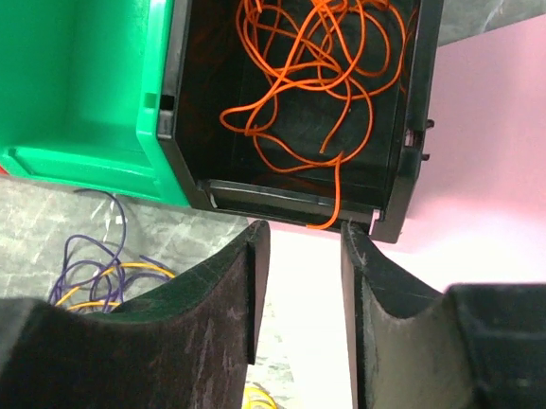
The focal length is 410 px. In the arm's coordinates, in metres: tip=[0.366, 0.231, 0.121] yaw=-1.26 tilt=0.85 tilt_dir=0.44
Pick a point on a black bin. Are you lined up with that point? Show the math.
Black bin: at (424, 97)
Going straight down, the gripper lands at: (329, 211)
Gap right in the picture ≈ 0.044 m
Gap up in the picture ≈ 0.053 m
Picture right, in the arm's axes = (cos(yaw), sin(yaw)) = (cos(-1.26), sin(-1.26)) = (0.306, -0.952)
Picture up, in the arm's axes = (-sin(yaw), cos(yaw)) = (0.952, 0.306)
Move = gap right · picture right + gap up · picture up = 0.044 · (0.306, -0.952) + 0.053 · (0.952, 0.306) = (0.064, -0.026) m
New position = tip + move = (0.366, 0.231) + (0.064, -0.026) = (0.430, 0.205) m
Distance to move = √(0.064² + (-0.026)²) = 0.069 m
Lined up (within 0.02 m)? 0.069 ≥ 0.02, so no
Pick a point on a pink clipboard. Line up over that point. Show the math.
Pink clipboard: at (499, 172)
Going straight down, the gripper lands at: (329, 211)
Gap right in the picture ≈ 0.096 m
Gap up in the picture ≈ 0.020 m
Picture right, in the arm's axes = (cos(yaw), sin(yaw)) = (cos(-1.26), sin(-1.26)) = (0.306, -0.952)
Picture up, in the arm's axes = (-sin(yaw), cos(yaw)) = (0.952, 0.306)
Move = gap right · picture right + gap up · picture up = 0.096 · (0.306, -0.952) + 0.020 · (0.952, 0.306) = (0.048, -0.085) m
New position = tip + move = (0.366, 0.231) + (0.048, -0.085) = (0.414, 0.146) m
Distance to move = √(0.048² + (-0.085)²) = 0.098 m
Lined up before the move (within 0.02 m)? 0.098 ≥ 0.02, so no
